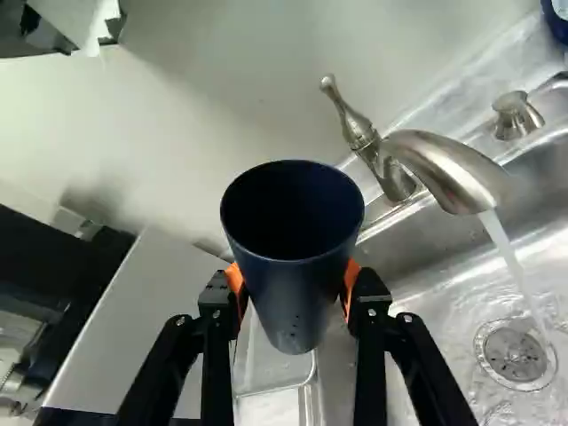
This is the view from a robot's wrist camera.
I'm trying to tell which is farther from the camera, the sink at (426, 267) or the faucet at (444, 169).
sink

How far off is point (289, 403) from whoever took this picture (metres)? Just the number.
0.367

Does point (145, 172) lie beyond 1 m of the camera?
No.

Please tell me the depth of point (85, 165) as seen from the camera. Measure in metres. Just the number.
0.465

